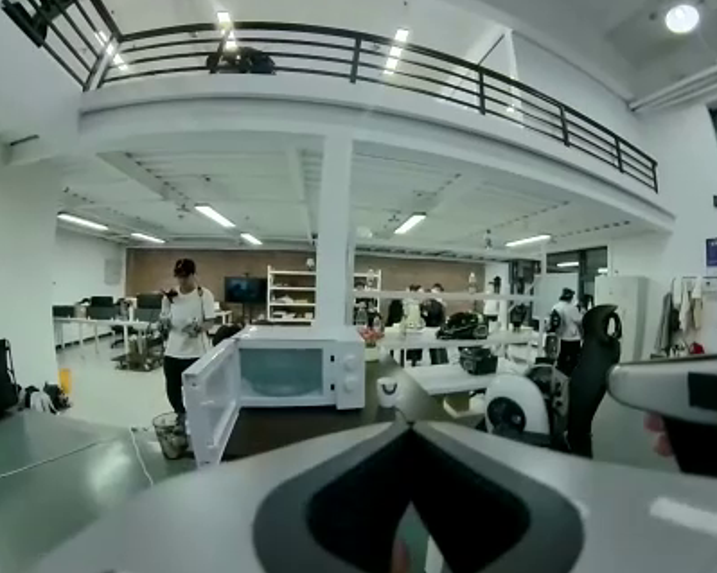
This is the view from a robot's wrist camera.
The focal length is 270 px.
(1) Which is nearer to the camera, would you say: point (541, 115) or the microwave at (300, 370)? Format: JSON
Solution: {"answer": "microwave at (300, 370)"}
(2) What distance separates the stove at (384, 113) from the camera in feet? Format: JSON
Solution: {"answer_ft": null}
